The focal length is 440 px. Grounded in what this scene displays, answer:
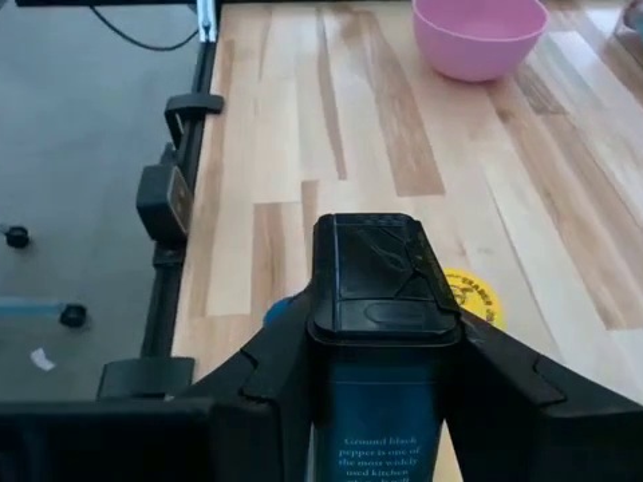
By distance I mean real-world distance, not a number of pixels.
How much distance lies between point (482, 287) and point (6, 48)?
2.734 m

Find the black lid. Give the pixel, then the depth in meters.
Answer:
(370, 273), 0.097 meters

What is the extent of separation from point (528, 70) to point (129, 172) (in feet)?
4.782

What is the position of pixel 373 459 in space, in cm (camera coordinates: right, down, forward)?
(1.1, 4.5, 8.9)

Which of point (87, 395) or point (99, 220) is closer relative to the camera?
point (87, 395)

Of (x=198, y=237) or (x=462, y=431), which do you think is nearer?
(x=462, y=431)

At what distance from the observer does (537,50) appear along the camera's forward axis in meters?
0.565

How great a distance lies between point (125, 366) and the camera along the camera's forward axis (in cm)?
29.4

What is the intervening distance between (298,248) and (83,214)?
137.9 cm

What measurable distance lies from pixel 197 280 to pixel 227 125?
0.638 ft

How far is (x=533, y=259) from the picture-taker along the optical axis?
35.5 cm

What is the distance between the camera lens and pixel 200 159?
432mm

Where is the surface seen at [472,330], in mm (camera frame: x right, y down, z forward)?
(29, 17, 83)

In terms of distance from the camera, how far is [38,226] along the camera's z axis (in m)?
1.466

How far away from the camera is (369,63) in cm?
54.1

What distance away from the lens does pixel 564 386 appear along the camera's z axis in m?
0.062

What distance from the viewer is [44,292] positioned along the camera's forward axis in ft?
4.287

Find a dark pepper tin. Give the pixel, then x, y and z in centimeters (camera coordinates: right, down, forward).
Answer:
(370, 322), at (1.0, 1.6, 8.4)

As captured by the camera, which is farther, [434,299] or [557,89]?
[557,89]
